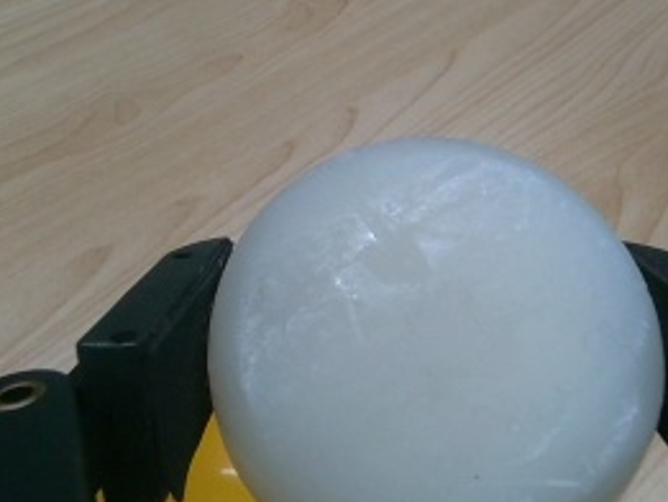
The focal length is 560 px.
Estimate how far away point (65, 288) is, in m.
0.195
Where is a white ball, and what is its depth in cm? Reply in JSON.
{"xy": [436, 359], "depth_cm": 7.0}
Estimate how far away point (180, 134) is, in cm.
23.4
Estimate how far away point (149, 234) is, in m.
0.208
